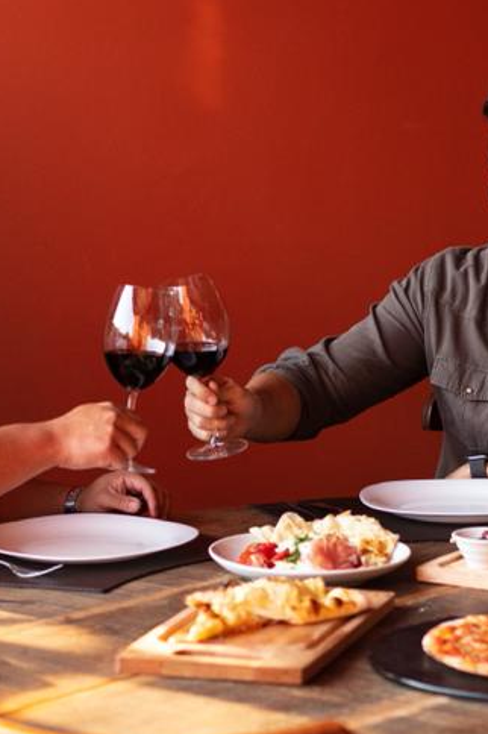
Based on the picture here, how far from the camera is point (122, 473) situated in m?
2.66

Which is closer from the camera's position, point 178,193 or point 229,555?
point 229,555

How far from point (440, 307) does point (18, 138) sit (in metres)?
1.10

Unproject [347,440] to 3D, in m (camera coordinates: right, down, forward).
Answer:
(0.23, 0.17, 4.05)

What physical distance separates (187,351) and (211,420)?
483mm

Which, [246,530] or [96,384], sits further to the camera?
[96,384]

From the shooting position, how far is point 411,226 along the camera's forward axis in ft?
13.1

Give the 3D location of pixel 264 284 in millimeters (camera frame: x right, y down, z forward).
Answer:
(45, -183, 3968)

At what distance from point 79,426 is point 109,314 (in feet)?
0.73

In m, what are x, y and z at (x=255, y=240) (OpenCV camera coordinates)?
(0.03, -0.28, 3.96)

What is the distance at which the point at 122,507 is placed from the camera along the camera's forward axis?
2.65 metres

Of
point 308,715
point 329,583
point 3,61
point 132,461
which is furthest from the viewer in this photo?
point 3,61

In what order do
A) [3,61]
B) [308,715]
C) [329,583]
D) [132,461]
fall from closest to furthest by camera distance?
[308,715] → [329,583] → [132,461] → [3,61]

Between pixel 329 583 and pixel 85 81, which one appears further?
pixel 85 81

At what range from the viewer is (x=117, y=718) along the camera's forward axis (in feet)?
5.50

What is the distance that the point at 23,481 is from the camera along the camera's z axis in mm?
2502

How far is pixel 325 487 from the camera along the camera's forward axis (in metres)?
4.04

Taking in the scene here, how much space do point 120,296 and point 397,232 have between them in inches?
69.1

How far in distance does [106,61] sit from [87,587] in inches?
75.3

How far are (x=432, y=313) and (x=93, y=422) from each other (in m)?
0.93

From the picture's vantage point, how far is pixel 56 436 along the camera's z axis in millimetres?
2497

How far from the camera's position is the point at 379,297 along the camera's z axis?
3995 millimetres

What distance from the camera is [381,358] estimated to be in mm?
3261
